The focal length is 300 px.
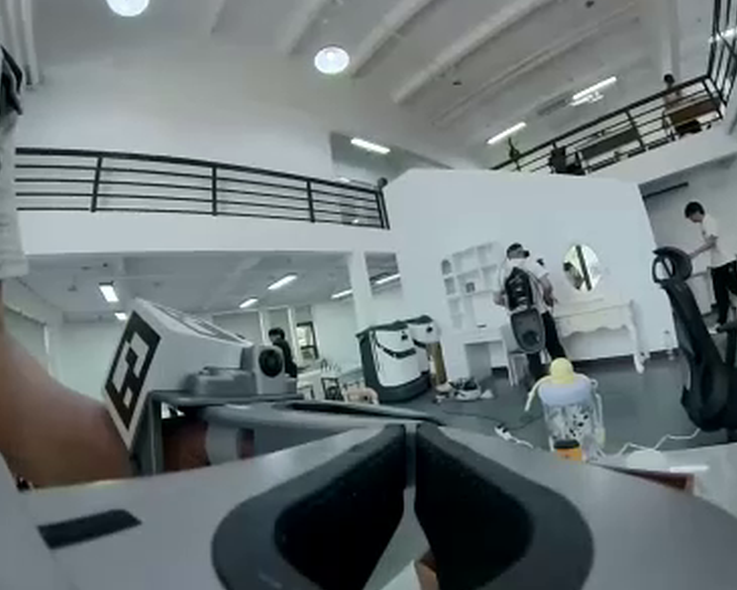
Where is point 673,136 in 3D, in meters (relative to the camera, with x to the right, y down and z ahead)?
(4.502, -2.370, 2.845)

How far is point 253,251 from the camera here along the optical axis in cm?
375.7

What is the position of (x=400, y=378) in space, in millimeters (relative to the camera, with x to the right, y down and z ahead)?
(419, 1130, 4003)

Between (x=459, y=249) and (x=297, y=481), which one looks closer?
(x=297, y=481)

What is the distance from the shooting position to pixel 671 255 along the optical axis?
920 millimetres

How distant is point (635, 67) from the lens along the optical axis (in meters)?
3.41

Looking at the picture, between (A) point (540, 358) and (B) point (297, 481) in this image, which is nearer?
(B) point (297, 481)

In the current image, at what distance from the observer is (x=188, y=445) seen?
0.482ft

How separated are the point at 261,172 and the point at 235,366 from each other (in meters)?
4.63

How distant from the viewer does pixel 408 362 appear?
407.7 cm

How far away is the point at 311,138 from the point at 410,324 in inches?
138.18

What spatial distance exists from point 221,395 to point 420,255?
15.338 ft

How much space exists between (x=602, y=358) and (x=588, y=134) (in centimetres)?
376.0

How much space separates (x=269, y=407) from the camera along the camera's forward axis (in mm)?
153

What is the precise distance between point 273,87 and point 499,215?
13.950 feet

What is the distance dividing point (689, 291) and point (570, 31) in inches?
235.61

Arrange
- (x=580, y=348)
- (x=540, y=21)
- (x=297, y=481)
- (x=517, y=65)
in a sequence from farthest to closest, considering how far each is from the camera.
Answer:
(x=517, y=65), (x=540, y=21), (x=580, y=348), (x=297, y=481)

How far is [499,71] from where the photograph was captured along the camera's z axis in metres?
4.82

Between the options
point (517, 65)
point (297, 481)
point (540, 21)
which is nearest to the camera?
point (297, 481)

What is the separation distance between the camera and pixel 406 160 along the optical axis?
586.3 cm

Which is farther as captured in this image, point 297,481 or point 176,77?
point 176,77

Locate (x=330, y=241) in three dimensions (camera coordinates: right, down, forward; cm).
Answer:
(-58.1, -79.4, 450.9)

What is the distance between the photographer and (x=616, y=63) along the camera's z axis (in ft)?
11.74
